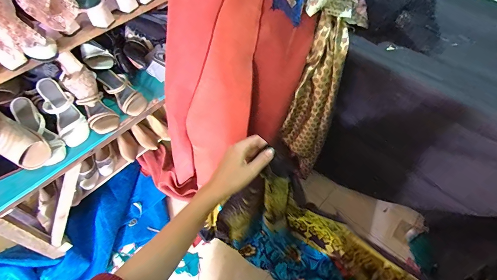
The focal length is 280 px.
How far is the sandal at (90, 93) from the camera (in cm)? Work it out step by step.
Endpoints: (61, 53), (112, 131)
Actual span ≈ 29.6 cm
Apparent span = √((112 − 61)² + (131 − 53)²) = 93 px
Distance = focal length × actual span / apparent span = 280 × 29.6 / 93 = 89.1 cm
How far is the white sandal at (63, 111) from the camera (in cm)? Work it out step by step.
Endpoints: (42, 78), (82, 143)
Actual span ≈ 24.1 cm
Apparent span = √((82 − 42)² + (143 − 78)²) = 76 px
Distance = focal length × actual span / apparent span = 280 × 24.1 / 76 = 88.8 cm
